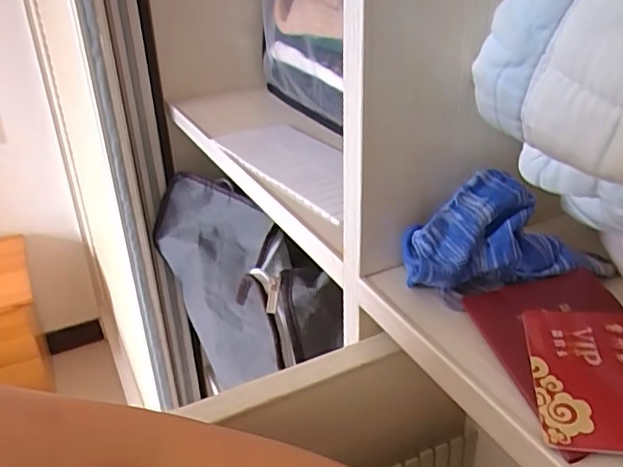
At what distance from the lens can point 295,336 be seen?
46.3cm

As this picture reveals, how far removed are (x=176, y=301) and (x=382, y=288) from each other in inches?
21.09

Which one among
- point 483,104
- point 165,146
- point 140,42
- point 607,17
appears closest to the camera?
point 607,17

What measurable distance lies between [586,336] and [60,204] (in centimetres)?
157.5

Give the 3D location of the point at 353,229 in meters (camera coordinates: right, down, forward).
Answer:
(0.025, -0.002, 0.344)

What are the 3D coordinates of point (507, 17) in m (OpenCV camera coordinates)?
(0.066, -0.073, 0.192)

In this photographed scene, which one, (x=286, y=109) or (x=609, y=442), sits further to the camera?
(x=286, y=109)

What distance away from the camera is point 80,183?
1.531 metres

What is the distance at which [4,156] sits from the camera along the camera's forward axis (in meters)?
1.519

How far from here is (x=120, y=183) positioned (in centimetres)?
72.0

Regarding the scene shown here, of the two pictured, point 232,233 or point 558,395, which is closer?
point 558,395

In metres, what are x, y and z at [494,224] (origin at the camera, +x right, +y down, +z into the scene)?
(0.105, -0.005, 0.328)

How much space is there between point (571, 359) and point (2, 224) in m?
1.630

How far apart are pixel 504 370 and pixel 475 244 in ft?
0.252

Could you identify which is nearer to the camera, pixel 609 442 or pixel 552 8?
pixel 552 8

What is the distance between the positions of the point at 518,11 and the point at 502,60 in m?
0.016

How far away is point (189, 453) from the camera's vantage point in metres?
0.258

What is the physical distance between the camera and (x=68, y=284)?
166.2 cm

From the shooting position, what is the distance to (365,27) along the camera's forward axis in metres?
0.305

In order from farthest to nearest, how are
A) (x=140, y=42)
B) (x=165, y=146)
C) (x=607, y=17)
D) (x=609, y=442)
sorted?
(x=165, y=146), (x=140, y=42), (x=609, y=442), (x=607, y=17)

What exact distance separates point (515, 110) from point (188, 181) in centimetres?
59.5

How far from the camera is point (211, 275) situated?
704mm

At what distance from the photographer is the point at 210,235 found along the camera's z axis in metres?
0.738
